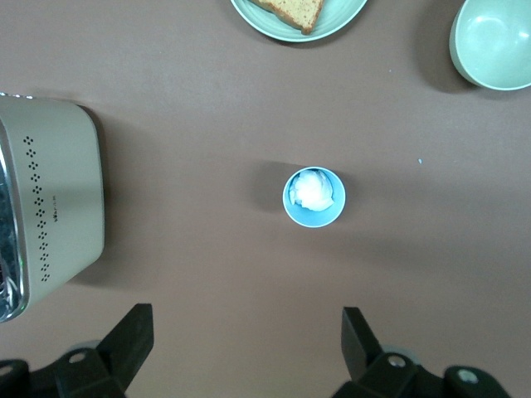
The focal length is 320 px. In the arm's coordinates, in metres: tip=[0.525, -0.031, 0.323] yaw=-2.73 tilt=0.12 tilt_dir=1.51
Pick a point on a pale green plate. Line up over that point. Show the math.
Pale green plate: pixel (338, 12)
Where the gripper would land: (272, 201)
Offset right in the image: about 0.089 m
Offset up in the image: about 0.252 m
Image right, in the arm's axes = (cos(yaw), sin(yaw)) = (cos(-2.73), sin(-2.73)) = (-0.916, -0.400)
Image up, in the arm's axes = (-sin(yaw), cos(yaw)) = (0.400, -0.916)
Move = offset right * image right + offset up * image up = 0.089 * (-0.916, -0.400) + 0.252 * (0.400, -0.916) = (0.019, -0.266) m
New position = tip + move = (0.525, -0.031) + (0.019, -0.266) = (0.544, -0.297) m
Distance to move = sqrt(0.019^2 + (-0.266)^2) = 0.267 m
Lined up already (within 0.02 m)? 0.267 >= 0.02, so no
